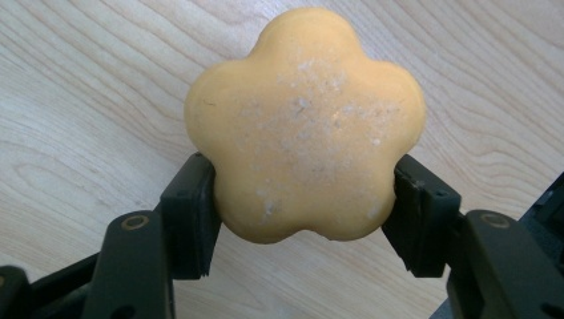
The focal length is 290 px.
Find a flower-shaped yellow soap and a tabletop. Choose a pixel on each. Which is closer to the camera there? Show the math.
Flower-shaped yellow soap: pixel (306, 126), depth ≈ 6.9 cm
Tabletop: pixel (81, 100), depth ≈ 14.0 cm
Depths: 6.9 < 14.0
Answer: flower-shaped yellow soap
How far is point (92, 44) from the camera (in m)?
0.134
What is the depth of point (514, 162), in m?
0.170
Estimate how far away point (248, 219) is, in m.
0.074
